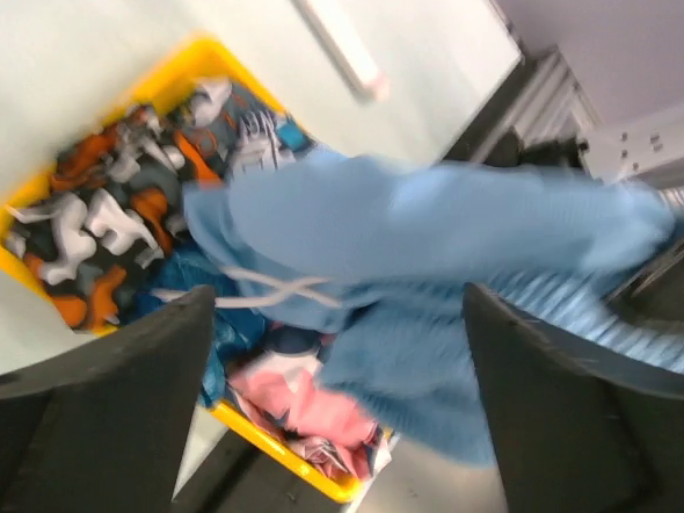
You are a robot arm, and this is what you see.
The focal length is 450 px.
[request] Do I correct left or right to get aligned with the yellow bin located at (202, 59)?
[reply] Left, that's it.
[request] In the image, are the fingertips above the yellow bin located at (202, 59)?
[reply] No.
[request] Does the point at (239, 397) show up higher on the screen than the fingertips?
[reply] No.
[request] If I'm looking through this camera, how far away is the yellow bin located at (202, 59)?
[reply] It's 393 mm away.
